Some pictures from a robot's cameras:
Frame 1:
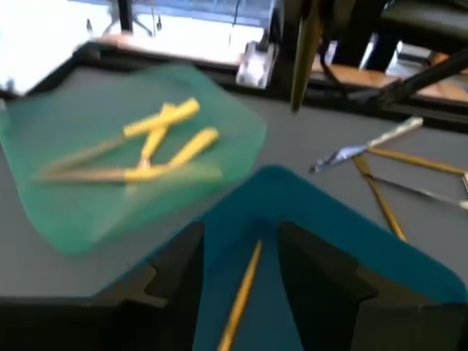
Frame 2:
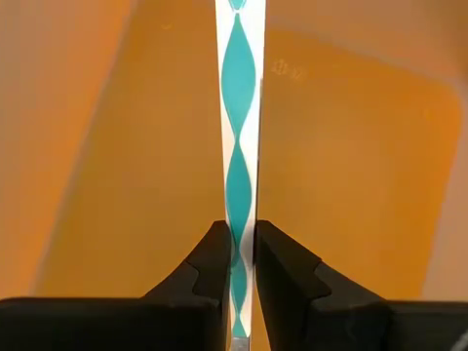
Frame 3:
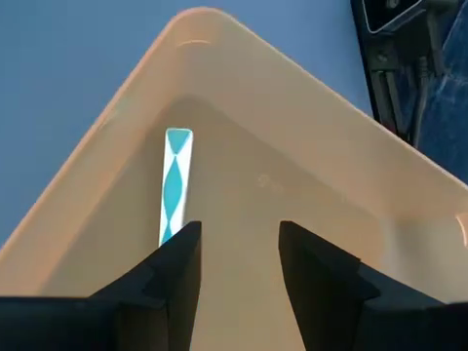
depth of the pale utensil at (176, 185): 0.166 m
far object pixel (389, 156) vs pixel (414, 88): Pixel (414, 88)
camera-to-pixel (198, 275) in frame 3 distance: 0.092 m
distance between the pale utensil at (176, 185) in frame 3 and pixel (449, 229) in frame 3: 0.152 m
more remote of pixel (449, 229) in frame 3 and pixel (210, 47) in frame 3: Pixel (449, 229) in frame 3
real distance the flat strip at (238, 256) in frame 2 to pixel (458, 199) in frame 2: 0.116 m
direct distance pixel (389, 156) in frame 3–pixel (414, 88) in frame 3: 0.089 m
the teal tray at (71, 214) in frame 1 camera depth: 0.310 m
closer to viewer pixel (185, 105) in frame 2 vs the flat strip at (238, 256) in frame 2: The flat strip at (238, 256) in frame 2
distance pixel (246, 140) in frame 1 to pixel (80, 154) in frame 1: 0.203 m
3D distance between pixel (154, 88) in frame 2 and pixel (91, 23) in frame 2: 0.042 m
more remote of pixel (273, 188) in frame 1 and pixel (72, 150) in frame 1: Pixel (72, 150) in frame 1
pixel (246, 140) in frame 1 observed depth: 0.351 m
